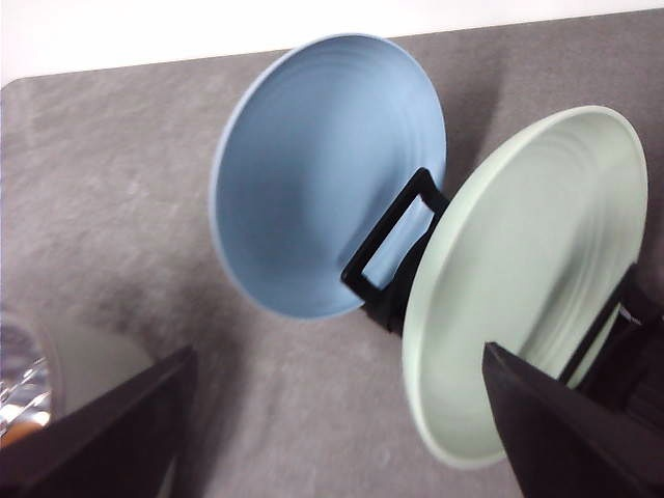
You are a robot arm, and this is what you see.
In camera coordinates, the spot at (x=423, y=241) has a depth of 0.384 m.
Between the spot at (x=519, y=416) and the spot at (x=618, y=389), the one lying at greater depth is the spot at (x=618, y=389).
The z-distance from the camera to the spot at (x=388, y=400) is 0.367 m.
In this image, the depth of the spot at (x=192, y=159) is roughly 0.567 m.
Looking at the spot at (x=593, y=77) and the spot at (x=264, y=45), what sits nearer the lens is the spot at (x=593, y=77).
The direct distance between the spot at (x=264, y=45) and the spot at (x=388, y=400) works out to 0.463 m.
